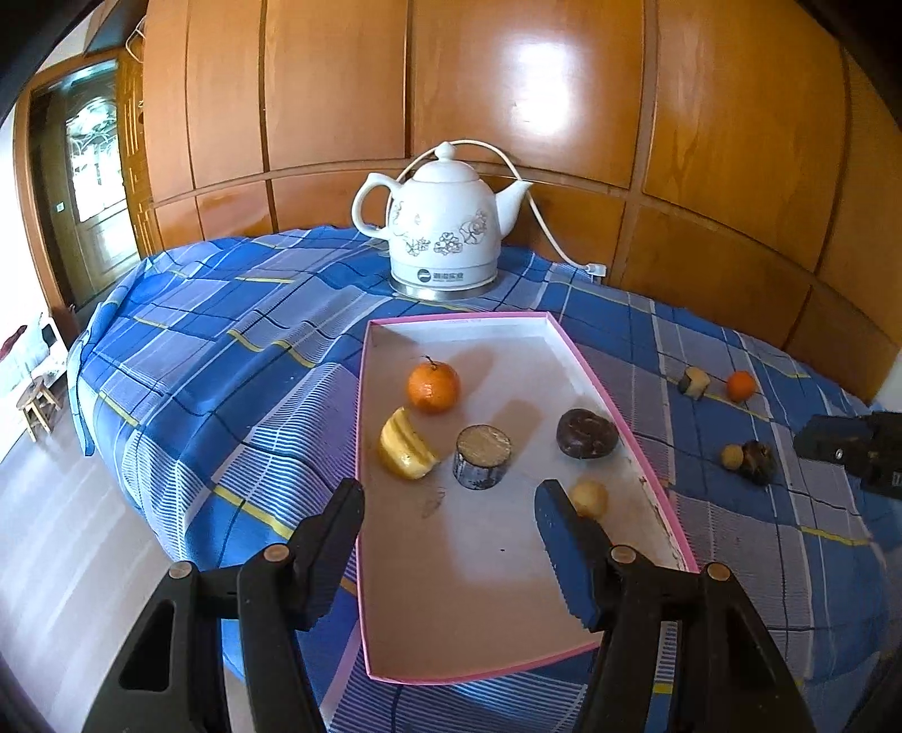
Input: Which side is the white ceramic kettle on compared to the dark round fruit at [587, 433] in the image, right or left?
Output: left
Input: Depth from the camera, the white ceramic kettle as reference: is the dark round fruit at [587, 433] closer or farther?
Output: closer
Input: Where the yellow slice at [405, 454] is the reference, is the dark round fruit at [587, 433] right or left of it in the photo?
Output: right
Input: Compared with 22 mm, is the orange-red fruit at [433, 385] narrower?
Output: Nope
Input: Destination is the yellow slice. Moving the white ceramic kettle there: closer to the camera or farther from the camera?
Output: closer
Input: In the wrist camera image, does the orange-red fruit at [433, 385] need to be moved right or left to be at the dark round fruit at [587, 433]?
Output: right
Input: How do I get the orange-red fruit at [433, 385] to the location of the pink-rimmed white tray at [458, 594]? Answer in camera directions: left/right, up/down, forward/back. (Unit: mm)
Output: 16 to the right, 116 down and 86 back
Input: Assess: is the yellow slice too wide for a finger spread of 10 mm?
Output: Yep
